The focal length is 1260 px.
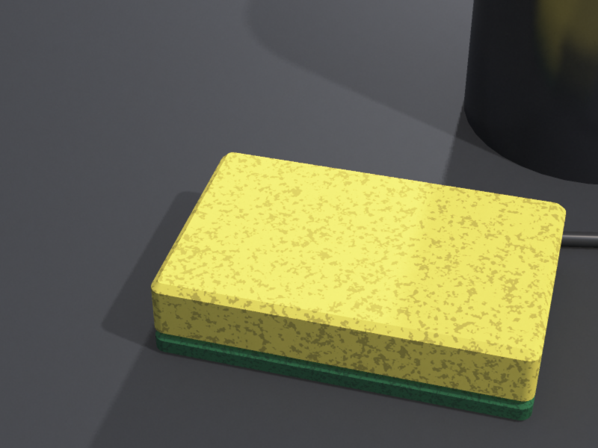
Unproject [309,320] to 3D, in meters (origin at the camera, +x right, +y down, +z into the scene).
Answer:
(0.003, 0.025, 0.326)

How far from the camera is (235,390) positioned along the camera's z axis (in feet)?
1.105

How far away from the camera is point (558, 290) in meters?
0.369

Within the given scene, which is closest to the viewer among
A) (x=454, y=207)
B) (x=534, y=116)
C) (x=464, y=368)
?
(x=464, y=368)

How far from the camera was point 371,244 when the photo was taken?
34.8 cm

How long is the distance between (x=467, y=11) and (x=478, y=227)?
174 mm

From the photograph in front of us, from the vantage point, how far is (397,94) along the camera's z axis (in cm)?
45.5

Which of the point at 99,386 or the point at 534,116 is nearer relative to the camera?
the point at 99,386

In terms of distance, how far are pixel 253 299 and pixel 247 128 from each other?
12.1cm

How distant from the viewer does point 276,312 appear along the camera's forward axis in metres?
0.328

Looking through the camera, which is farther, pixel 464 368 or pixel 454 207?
pixel 454 207

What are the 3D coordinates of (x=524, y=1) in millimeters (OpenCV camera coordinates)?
(69, -68, 387)

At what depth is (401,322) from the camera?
323mm

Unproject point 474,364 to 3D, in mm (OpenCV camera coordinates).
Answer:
(44, 36, 320)

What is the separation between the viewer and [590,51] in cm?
38.3

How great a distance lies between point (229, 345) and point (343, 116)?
13.1 centimetres

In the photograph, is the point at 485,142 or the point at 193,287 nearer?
the point at 193,287

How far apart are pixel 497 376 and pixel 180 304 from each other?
85 millimetres

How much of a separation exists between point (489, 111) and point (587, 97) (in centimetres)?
3.9

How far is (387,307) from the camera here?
32.7 cm

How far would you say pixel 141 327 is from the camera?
357 millimetres

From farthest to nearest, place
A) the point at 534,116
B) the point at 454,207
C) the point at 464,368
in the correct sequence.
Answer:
1. the point at 534,116
2. the point at 454,207
3. the point at 464,368

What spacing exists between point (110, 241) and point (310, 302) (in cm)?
8.6
